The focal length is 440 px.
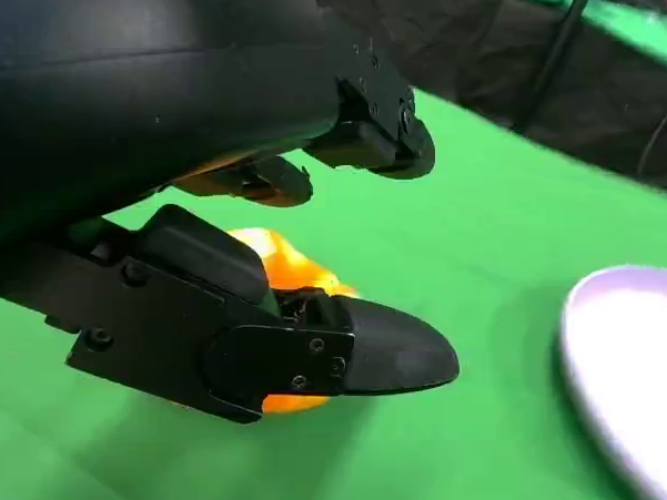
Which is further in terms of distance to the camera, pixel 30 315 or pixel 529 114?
pixel 529 114

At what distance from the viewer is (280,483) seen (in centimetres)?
17.4

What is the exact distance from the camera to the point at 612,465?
19.1 centimetres

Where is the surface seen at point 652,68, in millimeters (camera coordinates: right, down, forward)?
(566, -325, 748)

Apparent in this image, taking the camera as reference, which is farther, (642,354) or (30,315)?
(642,354)

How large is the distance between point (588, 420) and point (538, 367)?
4.6 centimetres

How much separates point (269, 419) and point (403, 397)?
6.6 cm

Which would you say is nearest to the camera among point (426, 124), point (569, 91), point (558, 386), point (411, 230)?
point (558, 386)

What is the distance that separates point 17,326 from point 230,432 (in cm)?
11.4

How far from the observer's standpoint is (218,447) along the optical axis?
18.1 cm

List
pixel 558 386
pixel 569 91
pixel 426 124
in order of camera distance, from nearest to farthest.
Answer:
1. pixel 558 386
2. pixel 426 124
3. pixel 569 91

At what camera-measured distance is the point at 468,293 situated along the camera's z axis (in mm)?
284

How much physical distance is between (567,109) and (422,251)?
71.6 cm

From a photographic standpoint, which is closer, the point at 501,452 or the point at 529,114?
the point at 501,452

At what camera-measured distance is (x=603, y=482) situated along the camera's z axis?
19.7 centimetres

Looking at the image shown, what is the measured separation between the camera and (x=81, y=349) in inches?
3.12

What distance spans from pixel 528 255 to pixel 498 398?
0.14 m

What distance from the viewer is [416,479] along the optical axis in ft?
0.61

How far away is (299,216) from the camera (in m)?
0.32

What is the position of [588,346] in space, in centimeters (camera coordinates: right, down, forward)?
(15.4, 5.8, 25.7)

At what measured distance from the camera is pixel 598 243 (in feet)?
1.18

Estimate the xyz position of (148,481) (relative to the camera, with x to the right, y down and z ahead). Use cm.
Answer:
(-7.0, 8.8, 16.6)

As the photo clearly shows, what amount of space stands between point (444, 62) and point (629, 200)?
56.2 cm
